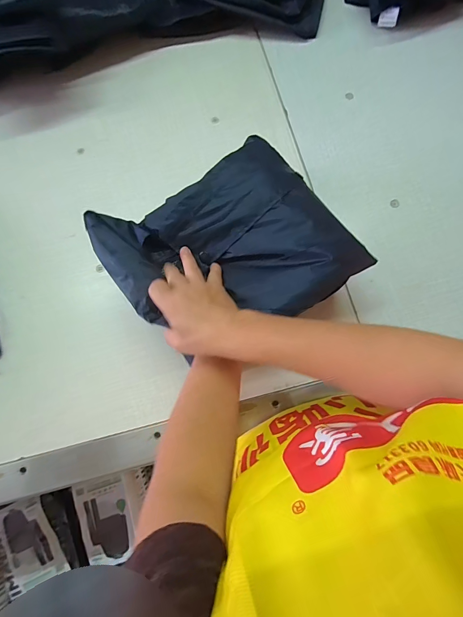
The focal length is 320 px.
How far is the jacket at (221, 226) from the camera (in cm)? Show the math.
Opposite edges: (124, 296), (323, 204)
Physical size ≈ 27.0 cm
Size in the image = √((323 - 124)² + (296 - 204)²) = 219 px
Distance = focal length × physical size / size in the image = 320 × 27.0 / 219 = 39.5 cm
